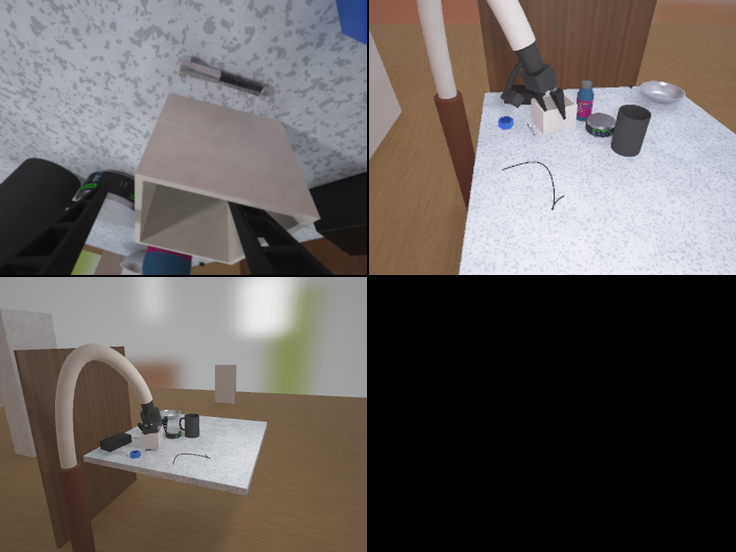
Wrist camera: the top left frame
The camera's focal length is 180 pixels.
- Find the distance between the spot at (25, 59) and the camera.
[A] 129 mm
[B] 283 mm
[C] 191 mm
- [A] 129 mm
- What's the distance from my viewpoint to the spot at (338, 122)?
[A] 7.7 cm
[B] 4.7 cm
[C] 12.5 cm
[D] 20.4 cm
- [C] 12.5 cm
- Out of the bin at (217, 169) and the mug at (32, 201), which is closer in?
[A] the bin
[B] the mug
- [A] the bin
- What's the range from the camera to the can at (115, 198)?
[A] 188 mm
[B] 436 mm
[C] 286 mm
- [A] 188 mm
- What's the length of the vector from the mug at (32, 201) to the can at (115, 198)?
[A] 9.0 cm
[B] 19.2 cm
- [A] 9.0 cm
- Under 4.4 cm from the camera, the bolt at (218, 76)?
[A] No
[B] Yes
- [A] No
